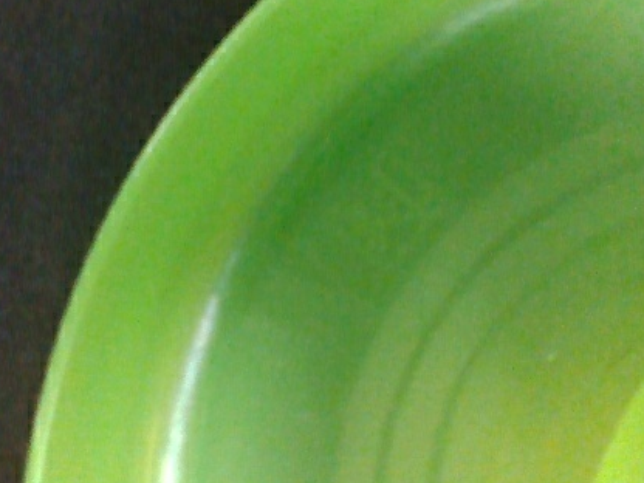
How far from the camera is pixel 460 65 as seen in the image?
120 millimetres

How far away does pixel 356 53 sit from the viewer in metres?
0.12

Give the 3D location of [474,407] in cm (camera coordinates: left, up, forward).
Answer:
(-2.0, -2.2, 12.7)

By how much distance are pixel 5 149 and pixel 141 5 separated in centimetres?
2.7

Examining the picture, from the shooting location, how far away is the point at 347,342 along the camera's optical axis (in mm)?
126

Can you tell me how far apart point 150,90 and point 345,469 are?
0.06m

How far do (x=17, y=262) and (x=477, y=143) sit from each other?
0.06 meters

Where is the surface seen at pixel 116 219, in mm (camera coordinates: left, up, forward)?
(24, 3, 110)

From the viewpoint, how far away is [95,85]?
0.12m

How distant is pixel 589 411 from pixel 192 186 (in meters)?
0.06

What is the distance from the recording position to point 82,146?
0.12m

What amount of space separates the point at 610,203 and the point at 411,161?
0.087ft

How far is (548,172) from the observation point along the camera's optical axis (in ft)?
0.41

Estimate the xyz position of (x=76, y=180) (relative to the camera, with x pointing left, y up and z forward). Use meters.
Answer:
(0.033, 0.008, 0.125)

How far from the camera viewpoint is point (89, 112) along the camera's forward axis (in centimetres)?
12.5

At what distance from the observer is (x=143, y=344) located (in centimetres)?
11.7

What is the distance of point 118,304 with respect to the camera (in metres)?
0.11
